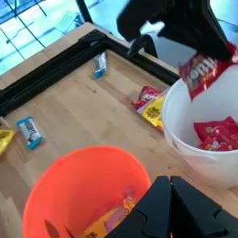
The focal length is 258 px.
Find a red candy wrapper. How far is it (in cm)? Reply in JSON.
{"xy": [207, 70], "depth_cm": 28.4}
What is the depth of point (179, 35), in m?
0.261
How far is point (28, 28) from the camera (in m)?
2.851
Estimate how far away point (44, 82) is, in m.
0.615
